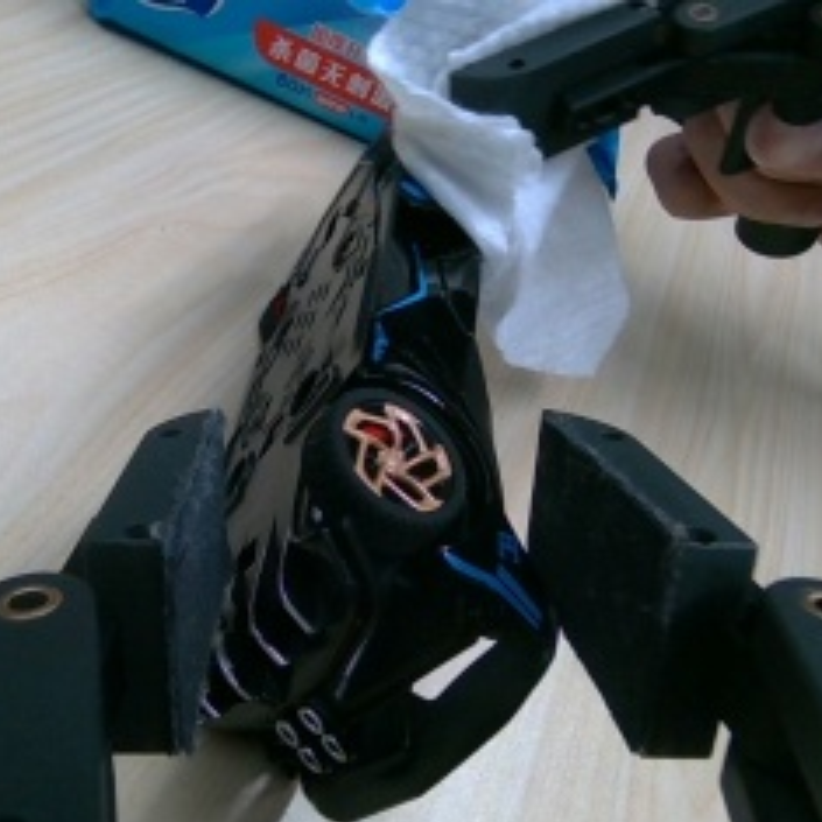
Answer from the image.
A gripper closing on the wheel at (383, 463) needs an opening of about 0.7 in.
Of the wipe at (529, 201) and the wheel at (383, 463), the camera is closer to the wheel.
